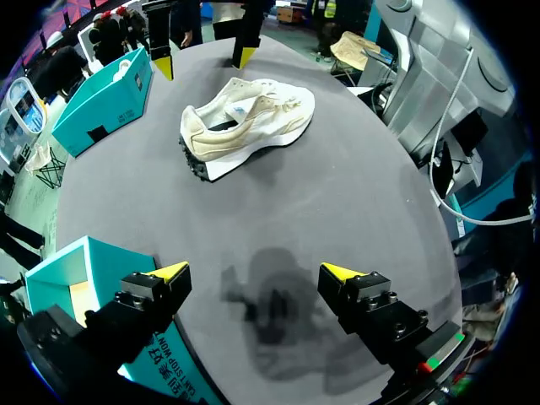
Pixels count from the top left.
Is the distance from the camera to point [412, 177] smaller than the distance from the camera to point [371, 271]? -> No
Tell me the distance from the viewpoint to point [261, 320]. Tell me briefly. -> Judging by eye, point [261, 320] is 21.0cm from the camera.
From this vantage point, how far off is point [176, 105]? Tell me briefly. -> The depth of point [176, 105] is 37.8cm.
Depth of point [210, 210] from the viewer? Tell me briefly. -> The image puts point [210, 210] at a depth of 27.1cm.
Given point [191, 191] and point [312, 62], return the one farther from the camera. Use a full sentence. -> Of point [191, 191] and point [312, 62], the one with the larger depth is point [312, 62].
Could you tell me how far apart point [312, 62] and point [371, 271] really are? Tell me briefly. -> As the crow flies, point [312, 62] to point [371, 271] is 71.4cm.
